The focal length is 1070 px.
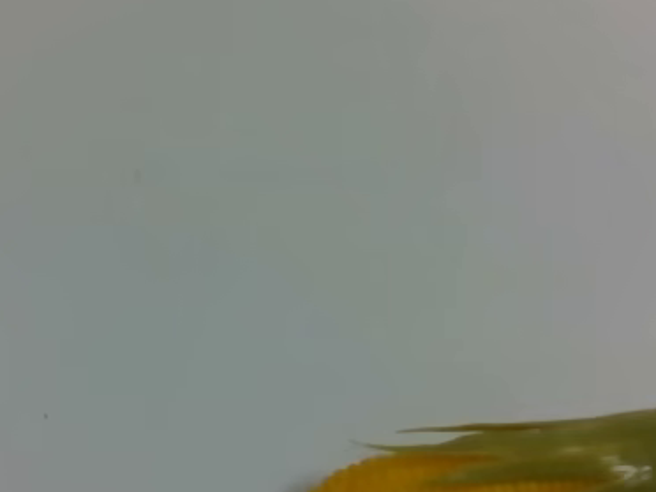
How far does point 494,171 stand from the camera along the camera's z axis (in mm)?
532

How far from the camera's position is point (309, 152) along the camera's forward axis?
54.2cm

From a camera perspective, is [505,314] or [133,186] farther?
[133,186]

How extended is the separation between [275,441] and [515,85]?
0.251 m

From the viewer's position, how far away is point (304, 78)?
582 millimetres

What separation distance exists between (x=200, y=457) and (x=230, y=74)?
24.1cm

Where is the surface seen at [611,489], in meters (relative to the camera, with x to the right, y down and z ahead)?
(0.099, 0.086, 0.382)

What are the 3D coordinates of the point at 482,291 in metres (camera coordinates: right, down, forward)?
(0.068, 0.020, 0.479)

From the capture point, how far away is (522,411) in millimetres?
436

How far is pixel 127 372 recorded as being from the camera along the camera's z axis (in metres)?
0.447

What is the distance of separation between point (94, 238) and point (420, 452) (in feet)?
0.648

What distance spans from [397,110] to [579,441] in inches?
9.05

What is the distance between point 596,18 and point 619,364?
0.239m

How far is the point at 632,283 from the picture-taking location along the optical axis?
48.3 cm

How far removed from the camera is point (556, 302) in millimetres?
475

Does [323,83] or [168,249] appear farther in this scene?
[323,83]

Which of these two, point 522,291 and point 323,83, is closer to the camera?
point 522,291

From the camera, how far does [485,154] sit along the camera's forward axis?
1.774ft

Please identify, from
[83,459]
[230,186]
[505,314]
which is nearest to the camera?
[83,459]

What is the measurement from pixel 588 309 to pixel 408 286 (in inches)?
3.04

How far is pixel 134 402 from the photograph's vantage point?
1.434 ft

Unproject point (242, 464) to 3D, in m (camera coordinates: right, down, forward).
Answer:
(-0.034, 0.086, 0.417)

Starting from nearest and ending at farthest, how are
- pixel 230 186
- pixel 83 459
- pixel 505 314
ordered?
pixel 83 459
pixel 505 314
pixel 230 186
